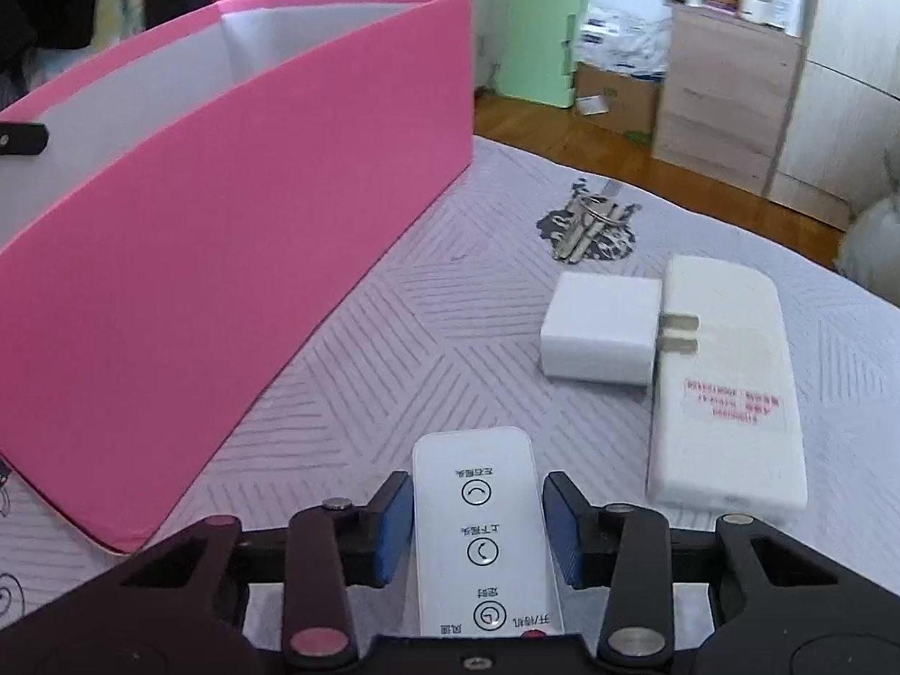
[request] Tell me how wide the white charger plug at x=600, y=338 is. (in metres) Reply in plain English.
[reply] Edge to edge, the white charger plug at x=600, y=338 spans 0.04 metres.
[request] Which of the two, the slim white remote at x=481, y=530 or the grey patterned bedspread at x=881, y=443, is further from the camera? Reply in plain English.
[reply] Of the slim white remote at x=481, y=530 and the grey patterned bedspread at x=881, y=443, the one farther from the camera is the grey patterned bedspread.
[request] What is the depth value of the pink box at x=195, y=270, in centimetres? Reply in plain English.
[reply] The camera is separated from the pink box at x=195, y=270 by 14 centimetres.
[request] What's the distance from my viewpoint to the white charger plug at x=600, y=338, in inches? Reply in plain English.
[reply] The white charger plug at x=600, y=338 sits 7 inches from the camera.
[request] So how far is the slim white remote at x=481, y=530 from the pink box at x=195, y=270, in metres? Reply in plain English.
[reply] Between the slim white remote at x=481, y=530 and the pink box at x=195, y=270, the distance is 0.11 metres.
